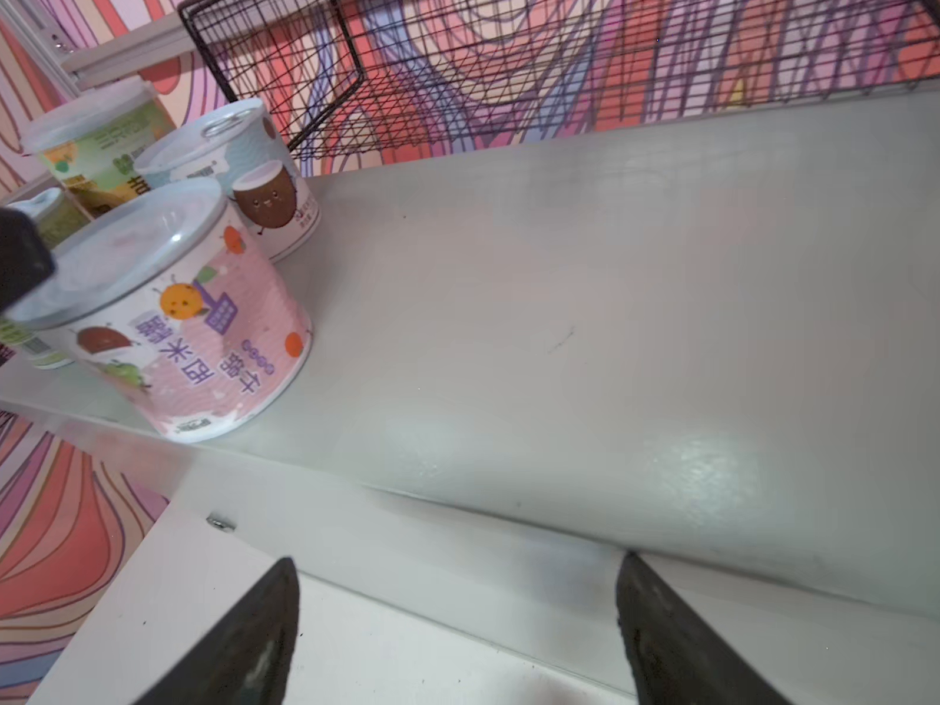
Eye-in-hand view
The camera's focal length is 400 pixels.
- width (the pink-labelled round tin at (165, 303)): 9.4 cm
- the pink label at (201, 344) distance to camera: 13.5 cm
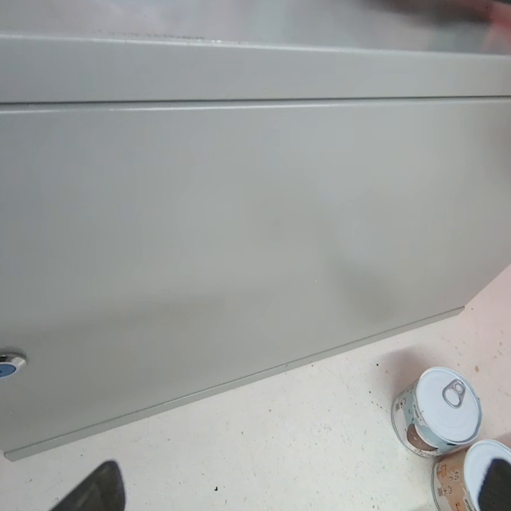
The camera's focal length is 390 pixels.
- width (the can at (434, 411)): 9.4 cm
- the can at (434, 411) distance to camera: 39.7 cm
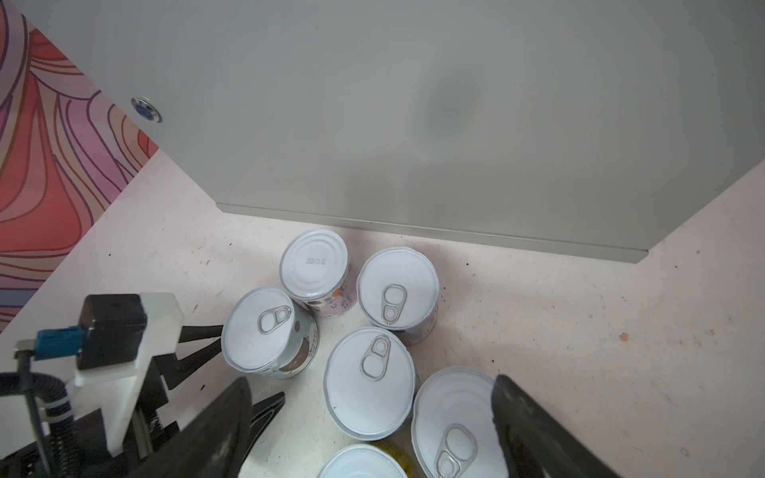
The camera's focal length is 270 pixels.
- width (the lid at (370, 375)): 7.3 cm
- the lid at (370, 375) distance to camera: 21.1 cm
